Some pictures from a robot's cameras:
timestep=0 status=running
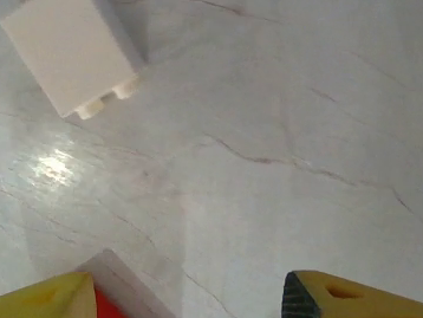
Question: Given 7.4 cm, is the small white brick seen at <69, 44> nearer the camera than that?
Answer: No

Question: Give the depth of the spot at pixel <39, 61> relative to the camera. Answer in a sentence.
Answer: The distance from the camera to the spot at pixel <39, 61> is 14.7 cm.

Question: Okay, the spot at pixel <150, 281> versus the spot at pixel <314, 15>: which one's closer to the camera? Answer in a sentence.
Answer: Depth-wise, of the spot at pixel <150, 281> and the spot at pixel <314, 15>, the nearer is the spot at pixel <314, 15>.

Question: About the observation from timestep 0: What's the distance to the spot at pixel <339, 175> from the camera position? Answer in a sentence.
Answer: Looking through the camera, the spot at pixel <339, 175> is about 17.1 cm away.

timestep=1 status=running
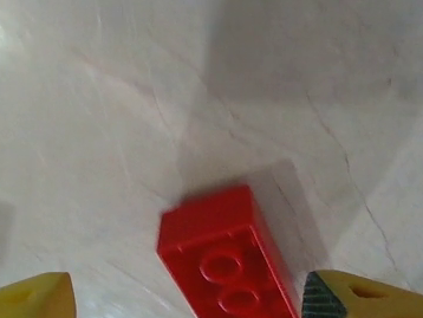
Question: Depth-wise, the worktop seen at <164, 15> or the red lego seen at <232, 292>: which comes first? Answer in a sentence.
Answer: In this photo, of the worktop seen at <164, 15> and the red lego seen at <232, 292>, the one closer to the camera is the worktop.

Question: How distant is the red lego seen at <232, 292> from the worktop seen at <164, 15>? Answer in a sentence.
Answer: The distance of the worktop seen at <164, 15> from the red lego seen at <232, 292> is about 9.2 cm.

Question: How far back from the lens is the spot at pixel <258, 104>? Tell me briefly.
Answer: The spot at pixel <258, 104> sits 14.2 cm from the camera.

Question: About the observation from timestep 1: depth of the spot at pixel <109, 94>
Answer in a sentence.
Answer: In camera coordinates, the spot at pixel <109, 94> has a depth of 13.9 cm.

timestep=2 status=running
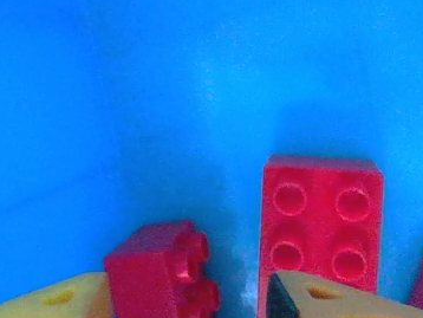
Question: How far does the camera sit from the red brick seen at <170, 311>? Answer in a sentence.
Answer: In this image, the depth of the red brick seen at <170, 311> is roughly 13.2 cm.

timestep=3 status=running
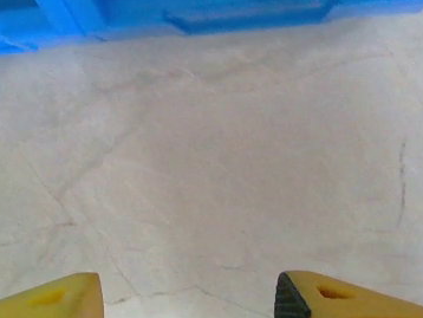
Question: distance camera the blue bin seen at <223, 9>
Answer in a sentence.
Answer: The depth at the blue bin seen at <223, 9> is 19.6 cm.

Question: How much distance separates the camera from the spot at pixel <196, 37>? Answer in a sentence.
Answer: The depth at the spot at pixel <196, 37> is 25.4 cm.

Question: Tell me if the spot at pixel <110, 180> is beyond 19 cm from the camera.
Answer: Yes

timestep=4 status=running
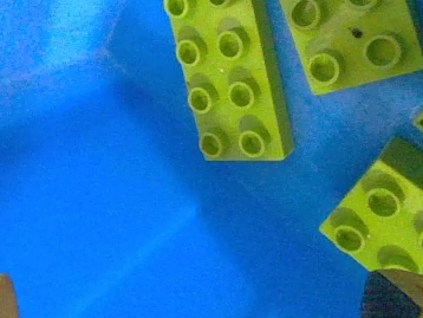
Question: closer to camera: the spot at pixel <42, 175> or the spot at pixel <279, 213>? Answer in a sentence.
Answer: Depth-wise, of the spot at pixel <42, 175> and the spot at pixel <279, 213>, the nearer is the spot at pixel <42, 175>.

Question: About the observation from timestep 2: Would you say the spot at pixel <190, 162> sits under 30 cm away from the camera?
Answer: Yes

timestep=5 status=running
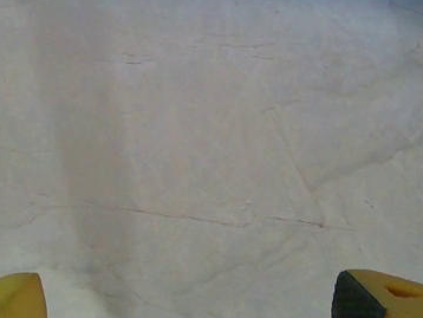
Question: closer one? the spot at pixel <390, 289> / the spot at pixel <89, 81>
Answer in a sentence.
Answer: Weighing the spot at pixel <390, 289> against the spot at pixel <89, 81> for camera distance, the nearer is the spot at pixel <390, 289>.

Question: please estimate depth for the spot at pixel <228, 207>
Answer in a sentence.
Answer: The camera sees the spot at pixel <228, 207> at a depth of 23.5 cm.

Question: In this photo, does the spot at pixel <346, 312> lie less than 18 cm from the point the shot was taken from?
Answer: Yes

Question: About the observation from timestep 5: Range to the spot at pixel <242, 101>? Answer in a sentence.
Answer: Looking through the camera, the spot at pixel <242, 101> is about 22.7 cm away.

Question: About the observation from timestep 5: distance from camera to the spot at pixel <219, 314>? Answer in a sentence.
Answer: By my estimate, the spot at pixel <219, 314> is 24.2 cm from the camera.

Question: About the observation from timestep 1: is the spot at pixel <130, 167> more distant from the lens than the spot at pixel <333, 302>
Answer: Yes

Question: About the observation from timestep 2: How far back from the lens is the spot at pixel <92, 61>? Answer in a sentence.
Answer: Along the camera's viewing axis, the spot at pixel <92, 61> is 15.2 cm out.

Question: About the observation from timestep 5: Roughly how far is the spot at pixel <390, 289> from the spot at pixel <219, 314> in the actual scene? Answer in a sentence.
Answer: In the real scene, the spot at pixel <390, 289> and the spot at pixel <219, 314> are separated by 17.0 cm, point to point.

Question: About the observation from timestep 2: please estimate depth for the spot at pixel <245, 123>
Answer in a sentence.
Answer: The camera sees the spot at pixel <245, 123> at a depth of 15.0 cm.

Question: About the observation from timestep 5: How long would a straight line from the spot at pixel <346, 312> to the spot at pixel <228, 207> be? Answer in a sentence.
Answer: Going straight from the spot at pixel <346, 312> to the spot at pixel <228, 207> covers 14.5 cm.

